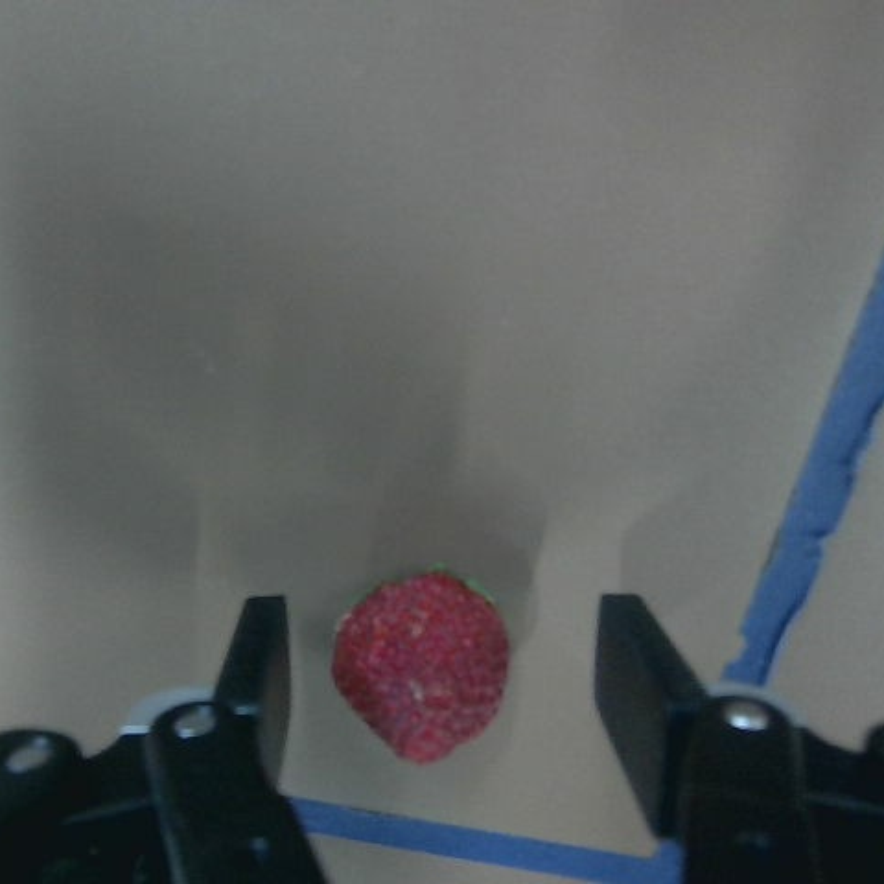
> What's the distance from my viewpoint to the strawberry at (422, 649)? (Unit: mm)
The depth is 155 mm.
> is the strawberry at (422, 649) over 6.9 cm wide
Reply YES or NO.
NO
